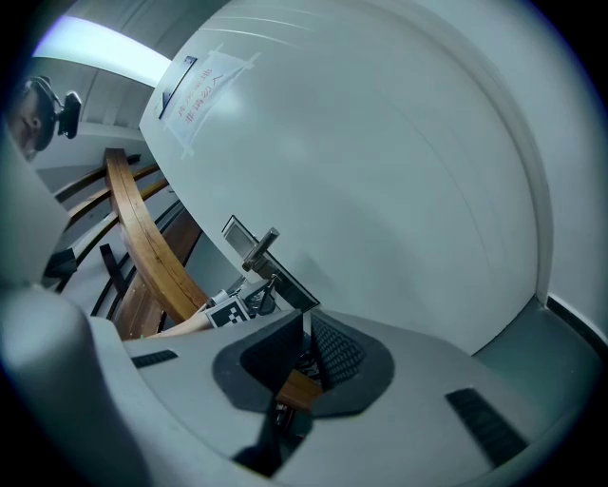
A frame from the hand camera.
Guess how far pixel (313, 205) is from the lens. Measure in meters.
The depth is 0.306 meters.
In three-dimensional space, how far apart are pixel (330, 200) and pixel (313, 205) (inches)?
1.5 inches or so.
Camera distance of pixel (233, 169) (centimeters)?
I'd estimate 32.1 centimeters.
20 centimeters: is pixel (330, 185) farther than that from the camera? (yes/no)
yes
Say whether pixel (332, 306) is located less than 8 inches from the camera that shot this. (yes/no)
no
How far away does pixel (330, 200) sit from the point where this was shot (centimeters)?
Maybe 29.5 centimeters.
